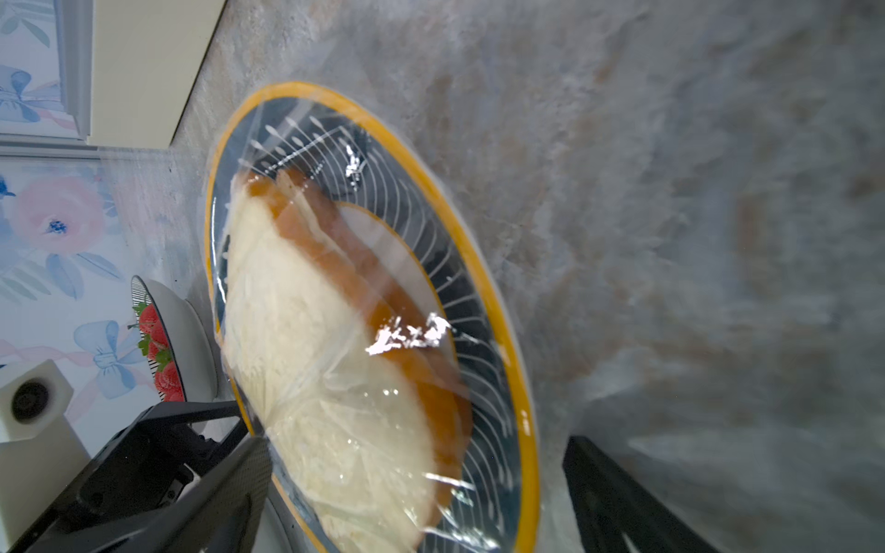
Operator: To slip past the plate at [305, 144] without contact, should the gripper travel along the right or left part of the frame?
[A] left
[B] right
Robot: [B]
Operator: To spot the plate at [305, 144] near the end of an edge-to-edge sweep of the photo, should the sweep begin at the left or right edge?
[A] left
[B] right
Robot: [B]
